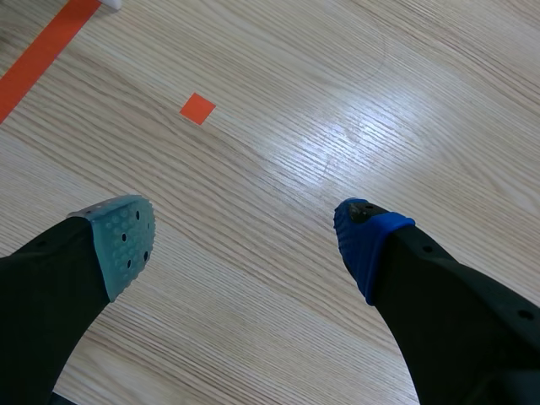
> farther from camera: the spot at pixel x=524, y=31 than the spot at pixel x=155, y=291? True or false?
True.
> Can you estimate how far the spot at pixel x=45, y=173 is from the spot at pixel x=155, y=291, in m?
Approximately 0.113 metres.
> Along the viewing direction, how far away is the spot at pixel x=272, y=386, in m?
Approximately 0.229 metres.
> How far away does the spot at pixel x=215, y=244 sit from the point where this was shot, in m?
Approximately 0.239 metres.
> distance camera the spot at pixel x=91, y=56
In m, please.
Approximately 0.246 metres.
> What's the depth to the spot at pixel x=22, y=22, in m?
Approximately 0.240 metres.
